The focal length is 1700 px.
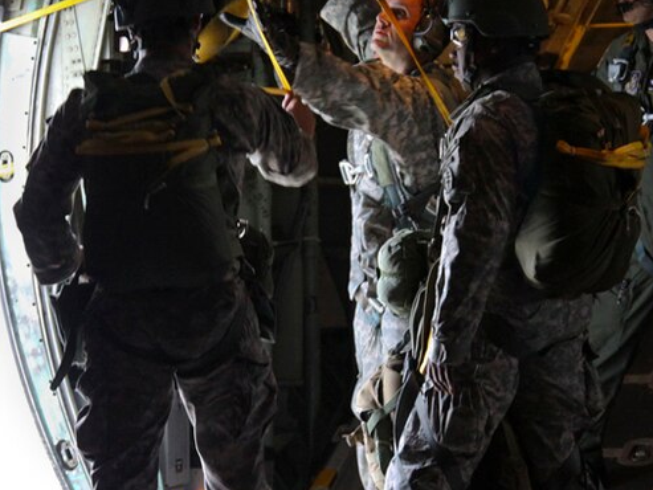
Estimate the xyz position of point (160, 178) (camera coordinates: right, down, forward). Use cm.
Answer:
(-48, -19, 491)

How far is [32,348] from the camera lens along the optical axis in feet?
21.3

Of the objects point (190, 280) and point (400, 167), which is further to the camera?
point (400, 167)

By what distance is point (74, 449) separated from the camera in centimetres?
645

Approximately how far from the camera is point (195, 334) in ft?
16.3

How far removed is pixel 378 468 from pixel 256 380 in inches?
38.9

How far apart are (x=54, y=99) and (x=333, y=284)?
2107mm

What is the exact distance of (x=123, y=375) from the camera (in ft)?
16.3

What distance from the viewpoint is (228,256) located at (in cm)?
505

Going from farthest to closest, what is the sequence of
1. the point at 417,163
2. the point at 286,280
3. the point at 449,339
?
the point at 286,280, the point at 417,163, the point at 449,339

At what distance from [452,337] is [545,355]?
41 cm

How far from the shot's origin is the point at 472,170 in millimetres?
4920

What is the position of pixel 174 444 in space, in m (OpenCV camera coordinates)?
(-0.58, 0.76, 6.50)

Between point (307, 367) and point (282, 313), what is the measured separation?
268mm

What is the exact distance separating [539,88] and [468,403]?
0.97 meters

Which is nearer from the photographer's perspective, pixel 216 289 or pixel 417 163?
pixel 216 289

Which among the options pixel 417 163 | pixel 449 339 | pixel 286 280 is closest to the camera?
pixel 449 339

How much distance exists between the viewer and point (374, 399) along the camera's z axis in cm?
583

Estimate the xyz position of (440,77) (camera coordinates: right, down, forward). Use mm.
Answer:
(412, -606, 6174)

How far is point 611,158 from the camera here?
497 centimetres

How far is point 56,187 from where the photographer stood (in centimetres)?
501

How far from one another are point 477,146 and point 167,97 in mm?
908
